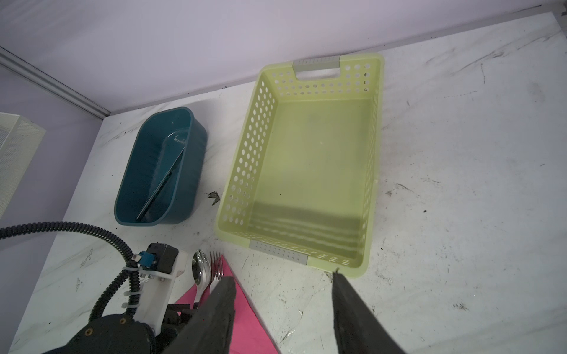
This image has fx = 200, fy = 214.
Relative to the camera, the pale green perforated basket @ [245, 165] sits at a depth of 34.5 cm.
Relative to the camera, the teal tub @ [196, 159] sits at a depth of 43.9 cm.
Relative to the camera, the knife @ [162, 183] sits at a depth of 46.2 cm.
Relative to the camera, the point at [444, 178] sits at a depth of 28.6 cm.
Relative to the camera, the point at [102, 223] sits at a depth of 50.9 cm.
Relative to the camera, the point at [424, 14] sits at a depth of 36.6 cm.
